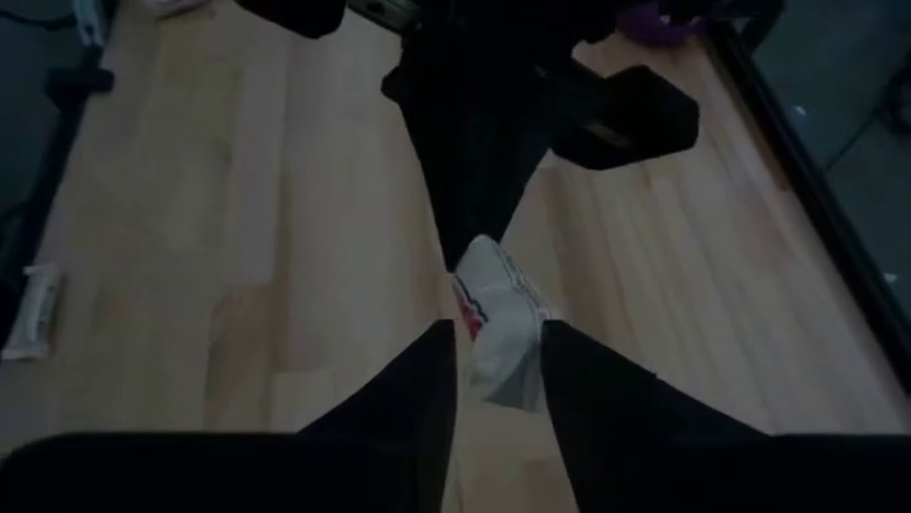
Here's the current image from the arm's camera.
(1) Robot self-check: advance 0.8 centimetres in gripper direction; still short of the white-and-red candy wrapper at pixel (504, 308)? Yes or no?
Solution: Yes.
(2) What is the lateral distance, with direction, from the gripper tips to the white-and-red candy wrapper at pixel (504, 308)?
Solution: Estimate: 0.2 centimetres to the right.
